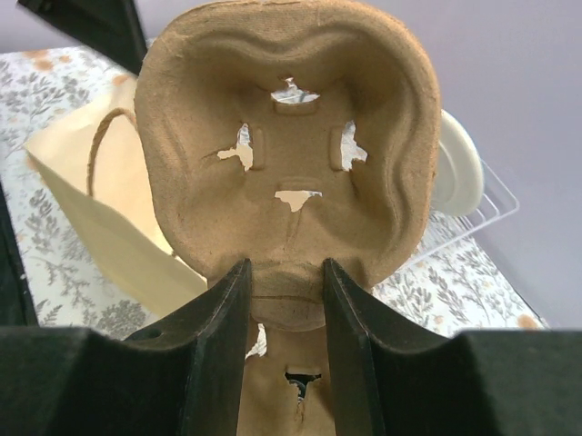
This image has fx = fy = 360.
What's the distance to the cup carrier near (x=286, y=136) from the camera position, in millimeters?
162 mm
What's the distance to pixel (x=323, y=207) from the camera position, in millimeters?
167 mm
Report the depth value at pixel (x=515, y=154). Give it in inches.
23.6 in
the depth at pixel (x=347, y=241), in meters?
0.150 m
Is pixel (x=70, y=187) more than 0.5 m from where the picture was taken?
no
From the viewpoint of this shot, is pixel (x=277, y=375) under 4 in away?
no
